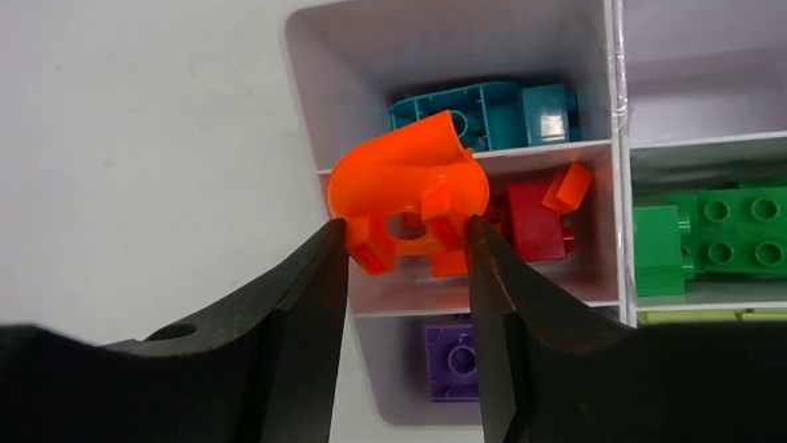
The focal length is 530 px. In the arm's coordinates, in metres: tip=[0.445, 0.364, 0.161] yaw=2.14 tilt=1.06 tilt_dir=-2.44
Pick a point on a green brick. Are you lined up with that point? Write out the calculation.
Green brick: at (751, 228)
Where the gripper would land if lowered vertically: (411, 230)
Gap right in the image ≈ 0.111 m
Gap up in the image ≈ 0.001 m
Image right, in the arm's axes = (cos(yaw), sin(yaw)) = (cos(2.14), sin(2.14)) = (-0.539, 0.842)
Image up, in the arm's axes = (-sin(yaw), cos(yaw)) = (-0.842, -0.539)
Move = gap right × image right + gap up × image up = 0.111 × (-0.539, 0.842) + 0.001 × (-0.842, -0.539) = (-0.061, 0.093) m
Goal = tip + move = (0.445, 0.364) + (-0.061, 0.093) = (0.384, 0.457) m
Distance to move = √((-0.061)² + 0.093²) = 0.111 m
Lined up (within 0.02 m)? 0.111 ≥ 0.02, so no
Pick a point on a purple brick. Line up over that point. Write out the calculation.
Purple brick: at (453, 374)
Where the gripper would land if lowered vertically: (411, 230)
Gap right in the image ≈ -0.005 m, ignoring height (the point only appears right of the landing spot because of the viewpoint)
Gap up in the image ≈ -0.058 m
Image right, in the arm's axes = (cos(yaw), sin(yaw)) = (cos(2.14), sin(2.14)) = (-0.539, 0.842)
Image up, in the arm's axes = (-sin(yaw), cos(yaw)) = (-0.842, -0.539)
Move = gap right × image right + gap up × image up = -0.005 × (-0.539, 0.842) + (-0.058) × (-0.842, -0.539) = (0.052, 0.027) m
Goal = tip + move = (0.445, 0.364) + (0.052, 0.027) = (0.497, 0.391) m
Distance to move = √(0.052² + 0.027²) = 0.059 m
Lined up to begin with (within 0.02 m)? 0.059 ≥ 0.02, so no
